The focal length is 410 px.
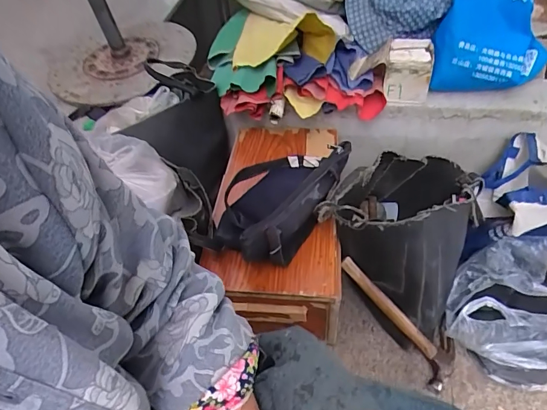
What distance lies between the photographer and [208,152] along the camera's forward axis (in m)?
1.155

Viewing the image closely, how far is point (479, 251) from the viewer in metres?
0.851

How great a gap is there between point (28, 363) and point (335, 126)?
3.260 ft

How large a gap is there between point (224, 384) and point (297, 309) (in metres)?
0.418

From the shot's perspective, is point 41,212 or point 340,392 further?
point 340,392

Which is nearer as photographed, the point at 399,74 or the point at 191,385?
the point at 191,385

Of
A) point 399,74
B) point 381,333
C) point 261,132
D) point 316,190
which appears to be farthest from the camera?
point 261,132

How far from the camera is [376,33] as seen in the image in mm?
1170

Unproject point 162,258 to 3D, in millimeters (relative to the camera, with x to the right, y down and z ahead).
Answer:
(-86, 42, 315)

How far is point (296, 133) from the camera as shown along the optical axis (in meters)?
1.088

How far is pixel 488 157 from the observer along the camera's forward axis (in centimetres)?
101.6

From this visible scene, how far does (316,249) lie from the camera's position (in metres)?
0.763

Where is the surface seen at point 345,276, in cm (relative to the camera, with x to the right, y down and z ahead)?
(16.6, 16.6, 94.1)

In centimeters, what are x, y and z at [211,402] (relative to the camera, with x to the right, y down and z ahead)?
(-4.6, 14.6, 30.0)

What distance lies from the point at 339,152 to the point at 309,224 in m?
0.150

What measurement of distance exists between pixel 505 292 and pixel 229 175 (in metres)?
0.611

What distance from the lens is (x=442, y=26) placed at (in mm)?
884

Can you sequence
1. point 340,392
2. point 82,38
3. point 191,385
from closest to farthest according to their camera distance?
point 191,385 < point 340,392 < point 82,38

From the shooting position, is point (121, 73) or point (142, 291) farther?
point (121, 73)

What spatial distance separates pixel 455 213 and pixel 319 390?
1.607ft

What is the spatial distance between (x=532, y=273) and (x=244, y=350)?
67.0 cm

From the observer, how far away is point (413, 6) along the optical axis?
1.085m

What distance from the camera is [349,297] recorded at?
3.087 ft
